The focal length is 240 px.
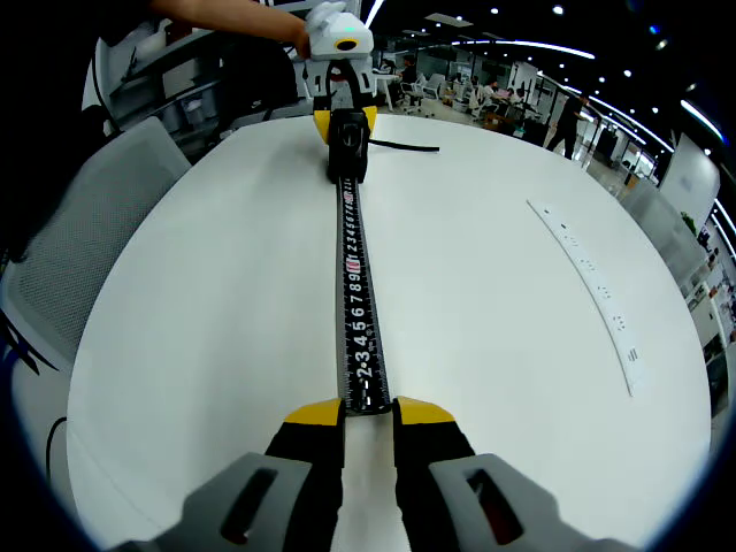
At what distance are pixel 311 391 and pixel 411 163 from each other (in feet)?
1.054

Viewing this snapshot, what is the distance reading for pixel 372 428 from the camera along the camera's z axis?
11.8 cm

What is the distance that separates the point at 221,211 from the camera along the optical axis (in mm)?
236

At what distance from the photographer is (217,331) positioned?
0.147m

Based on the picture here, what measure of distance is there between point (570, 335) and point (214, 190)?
446 mm

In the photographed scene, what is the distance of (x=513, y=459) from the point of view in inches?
4.06

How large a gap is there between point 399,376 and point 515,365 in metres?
0.085

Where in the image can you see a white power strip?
[597, 290]

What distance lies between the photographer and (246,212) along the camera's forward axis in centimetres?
23.3

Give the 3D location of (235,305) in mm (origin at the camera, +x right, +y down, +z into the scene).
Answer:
(-103, 16, 162)

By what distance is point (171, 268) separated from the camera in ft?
0.591

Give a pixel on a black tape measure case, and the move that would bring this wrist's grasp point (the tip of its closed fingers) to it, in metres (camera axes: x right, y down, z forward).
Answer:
(346, 137), offset (-0.032, -0.223, 0.105)

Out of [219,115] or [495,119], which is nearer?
[219,115]

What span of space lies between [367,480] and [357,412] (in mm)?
42

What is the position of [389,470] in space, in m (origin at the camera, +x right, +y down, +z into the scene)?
(0.009, 0.101, 0.103)

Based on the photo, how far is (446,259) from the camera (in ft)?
0.667

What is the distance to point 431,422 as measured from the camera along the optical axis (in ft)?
0.268

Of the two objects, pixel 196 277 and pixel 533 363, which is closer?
pixel 533 363

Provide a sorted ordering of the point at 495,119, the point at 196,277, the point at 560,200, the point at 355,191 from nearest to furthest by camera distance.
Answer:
1. the point at 196,277
2. the point at 355,191
3. the point at 560,200
4. the point at 495,119
